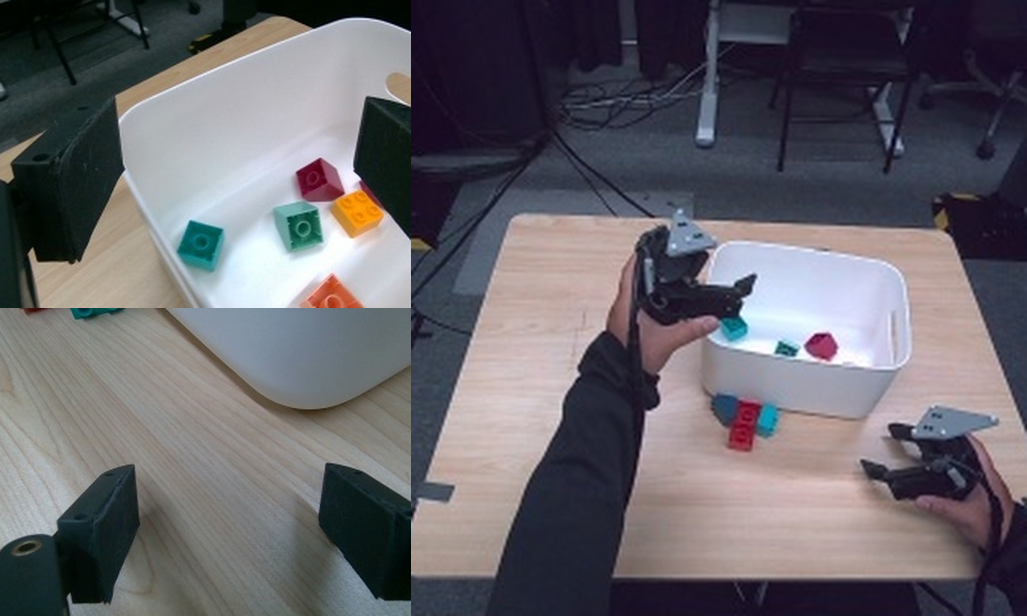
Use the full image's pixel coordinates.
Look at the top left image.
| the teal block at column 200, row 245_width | 3.3 cm. |
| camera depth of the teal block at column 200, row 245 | 27.8 cm. |
